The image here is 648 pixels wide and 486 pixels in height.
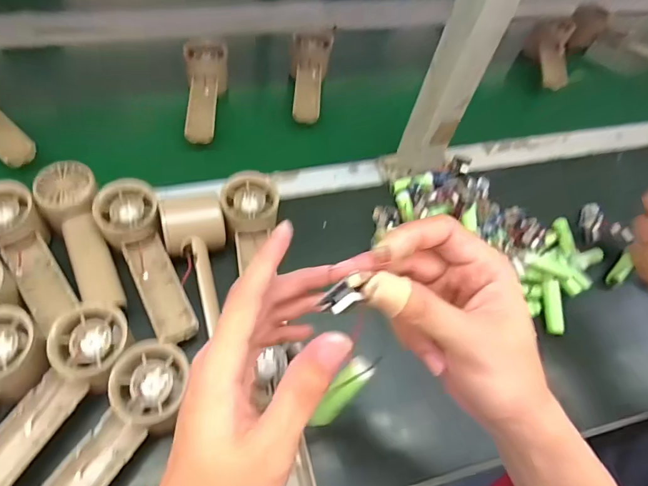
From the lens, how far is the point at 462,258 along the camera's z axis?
225mm

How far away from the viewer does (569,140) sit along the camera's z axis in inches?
24.61

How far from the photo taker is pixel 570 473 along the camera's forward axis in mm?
237

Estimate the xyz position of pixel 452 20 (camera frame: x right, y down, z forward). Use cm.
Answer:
(11.7, -20.6, 40.1)

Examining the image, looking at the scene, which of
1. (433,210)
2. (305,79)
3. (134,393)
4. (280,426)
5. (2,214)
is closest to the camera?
(280,426)

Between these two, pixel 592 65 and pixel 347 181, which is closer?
pixel 347 181

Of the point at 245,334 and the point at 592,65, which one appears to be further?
the point at 592,65

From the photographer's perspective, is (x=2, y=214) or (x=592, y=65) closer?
(x=2, y=214)

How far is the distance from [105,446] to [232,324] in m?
0.187

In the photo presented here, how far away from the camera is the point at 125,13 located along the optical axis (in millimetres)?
740

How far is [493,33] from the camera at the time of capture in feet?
1.280

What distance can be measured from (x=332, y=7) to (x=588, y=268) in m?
0.661

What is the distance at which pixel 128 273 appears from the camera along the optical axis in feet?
1.202

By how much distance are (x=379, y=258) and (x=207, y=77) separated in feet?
1.403

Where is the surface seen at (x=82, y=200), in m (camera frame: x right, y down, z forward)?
(-0.226, -0.039, 0.372)

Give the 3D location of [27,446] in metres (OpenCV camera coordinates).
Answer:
(-0.213, 0.147, 0.283)

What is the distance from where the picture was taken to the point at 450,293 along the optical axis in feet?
0.794

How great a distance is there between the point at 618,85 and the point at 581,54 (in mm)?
94

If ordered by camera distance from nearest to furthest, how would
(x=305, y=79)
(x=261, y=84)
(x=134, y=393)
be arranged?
1. (x=134, y=393)
2. (x=305, y=79)
3. (x=261, y=84)

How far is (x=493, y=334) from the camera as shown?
21.4 centimetres

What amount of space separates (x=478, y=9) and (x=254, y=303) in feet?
1.090

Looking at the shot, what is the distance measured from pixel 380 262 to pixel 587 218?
0.414m

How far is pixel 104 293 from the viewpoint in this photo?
0.348 meters
